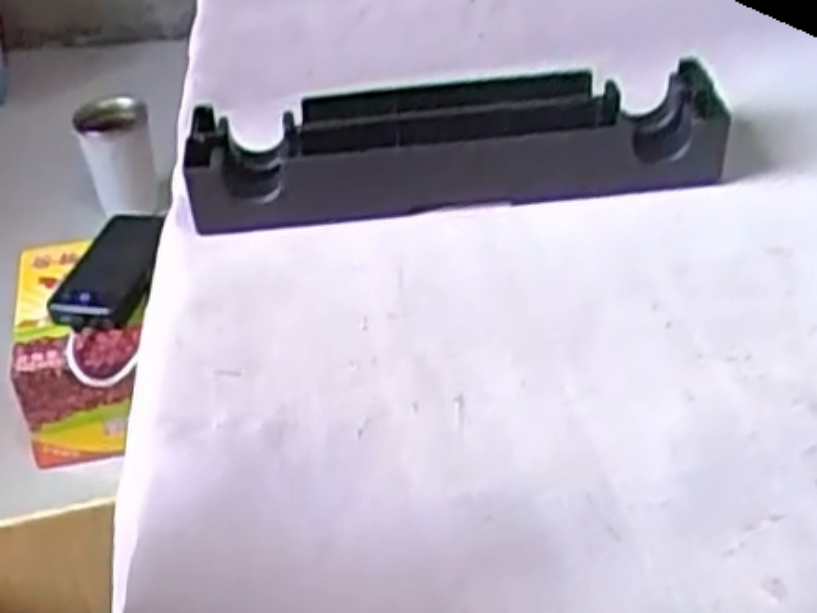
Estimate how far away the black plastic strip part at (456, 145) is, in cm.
43.6
